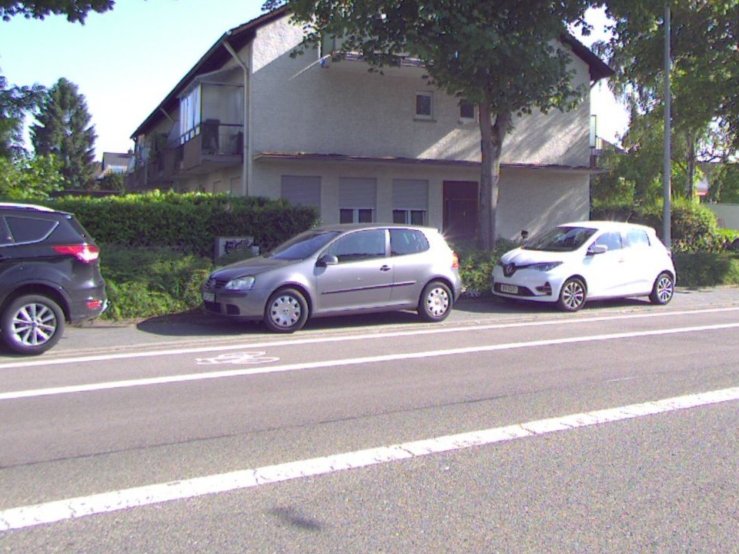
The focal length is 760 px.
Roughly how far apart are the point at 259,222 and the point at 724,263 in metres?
11.9

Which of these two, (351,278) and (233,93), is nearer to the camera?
(351,278)

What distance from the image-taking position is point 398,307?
1289cm

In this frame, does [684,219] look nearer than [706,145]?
Yes

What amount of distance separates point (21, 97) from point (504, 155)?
607 inches

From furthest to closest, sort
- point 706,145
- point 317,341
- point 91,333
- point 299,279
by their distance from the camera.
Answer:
point 706,145
point 299,279
point 91,333
point 317,341

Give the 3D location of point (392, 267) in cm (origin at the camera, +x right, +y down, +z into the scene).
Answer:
(34, -15, 1155)

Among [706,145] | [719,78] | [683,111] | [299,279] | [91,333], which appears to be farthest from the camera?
[706,145]

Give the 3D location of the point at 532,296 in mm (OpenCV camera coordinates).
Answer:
(3145, 348, 14711)

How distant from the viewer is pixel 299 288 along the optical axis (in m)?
10.8

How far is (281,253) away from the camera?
11.1 metres

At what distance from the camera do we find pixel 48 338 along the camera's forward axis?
360 inches

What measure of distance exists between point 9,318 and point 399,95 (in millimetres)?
16544

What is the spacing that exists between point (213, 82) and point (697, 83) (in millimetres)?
15533

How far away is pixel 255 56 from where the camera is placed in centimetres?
2168

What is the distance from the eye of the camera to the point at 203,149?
2221cm

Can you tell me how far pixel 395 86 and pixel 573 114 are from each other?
6.86 meters

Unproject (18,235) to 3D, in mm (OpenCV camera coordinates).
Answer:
(-4139, -472, 8925)

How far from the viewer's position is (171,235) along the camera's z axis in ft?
53.8

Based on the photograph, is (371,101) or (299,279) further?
(371,101)

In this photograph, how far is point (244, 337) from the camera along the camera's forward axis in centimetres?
968

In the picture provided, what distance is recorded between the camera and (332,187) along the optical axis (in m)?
22.9

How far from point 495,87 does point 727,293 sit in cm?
644
